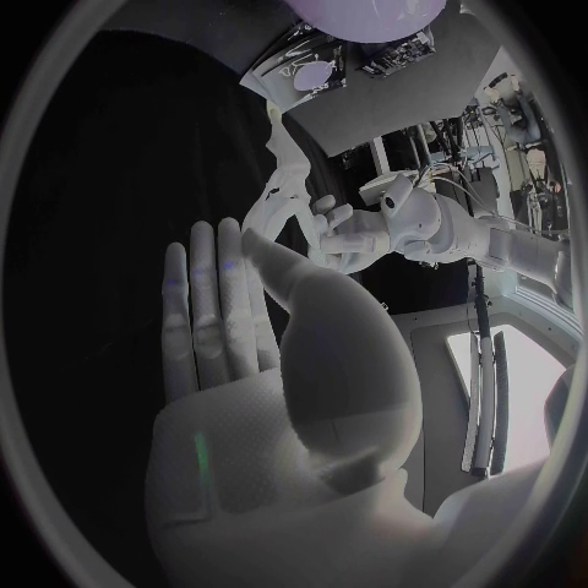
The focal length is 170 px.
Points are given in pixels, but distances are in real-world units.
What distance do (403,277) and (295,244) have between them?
7.416 ft

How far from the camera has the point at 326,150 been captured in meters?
0.558

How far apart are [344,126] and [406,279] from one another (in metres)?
2.499

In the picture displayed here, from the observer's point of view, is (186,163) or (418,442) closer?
(186,163)

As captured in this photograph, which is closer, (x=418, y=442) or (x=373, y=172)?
(x=418, y=442)

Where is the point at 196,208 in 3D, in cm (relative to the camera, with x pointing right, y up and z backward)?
(-27.4, 19.9, -41.9)

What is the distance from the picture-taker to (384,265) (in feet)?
7.846

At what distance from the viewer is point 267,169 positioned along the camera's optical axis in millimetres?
732

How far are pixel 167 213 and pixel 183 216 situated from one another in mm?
47

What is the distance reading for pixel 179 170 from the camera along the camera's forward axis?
1.204 feet

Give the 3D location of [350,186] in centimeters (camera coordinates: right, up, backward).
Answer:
(100.9, 139.8, -239.9)

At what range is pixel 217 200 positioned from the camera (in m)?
0.484

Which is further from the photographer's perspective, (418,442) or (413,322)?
(413,322)

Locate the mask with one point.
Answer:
(289, 184)

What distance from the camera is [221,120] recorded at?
489 millimetres

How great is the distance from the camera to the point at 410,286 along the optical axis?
7.341 feet

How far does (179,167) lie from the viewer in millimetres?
367

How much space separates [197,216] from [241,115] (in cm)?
50.7
